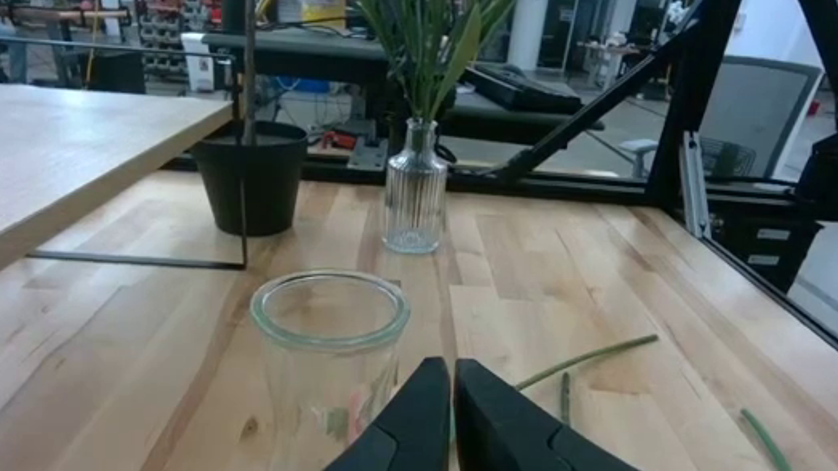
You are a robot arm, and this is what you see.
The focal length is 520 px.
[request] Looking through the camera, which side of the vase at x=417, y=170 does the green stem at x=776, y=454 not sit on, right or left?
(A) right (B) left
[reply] (B)
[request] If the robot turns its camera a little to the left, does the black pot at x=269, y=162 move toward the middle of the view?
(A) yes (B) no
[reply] (A)
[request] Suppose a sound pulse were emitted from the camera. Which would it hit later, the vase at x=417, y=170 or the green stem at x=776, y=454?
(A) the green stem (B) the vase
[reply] (B)
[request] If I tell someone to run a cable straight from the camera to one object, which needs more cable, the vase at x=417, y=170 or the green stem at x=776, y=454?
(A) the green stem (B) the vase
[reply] (B)
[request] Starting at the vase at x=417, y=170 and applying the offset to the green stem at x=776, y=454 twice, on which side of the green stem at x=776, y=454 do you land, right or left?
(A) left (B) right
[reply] (B)
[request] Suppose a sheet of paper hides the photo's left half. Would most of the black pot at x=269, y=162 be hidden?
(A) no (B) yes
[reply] (B)
